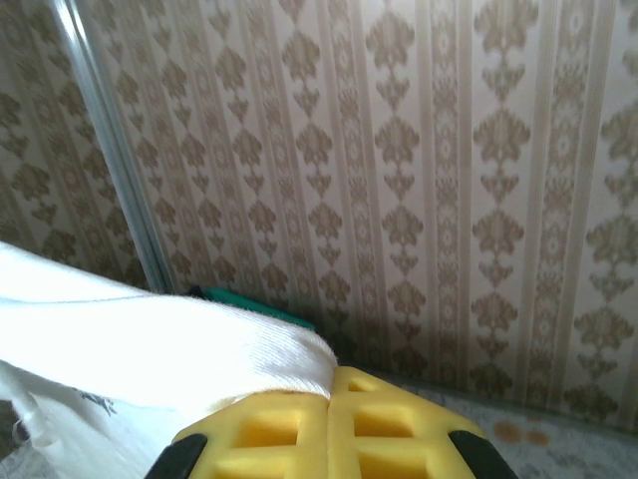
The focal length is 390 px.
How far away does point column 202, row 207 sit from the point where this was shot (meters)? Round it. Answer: 0.83 m
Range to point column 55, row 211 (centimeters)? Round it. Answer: 78 cm
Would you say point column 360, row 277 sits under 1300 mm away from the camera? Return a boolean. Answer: true
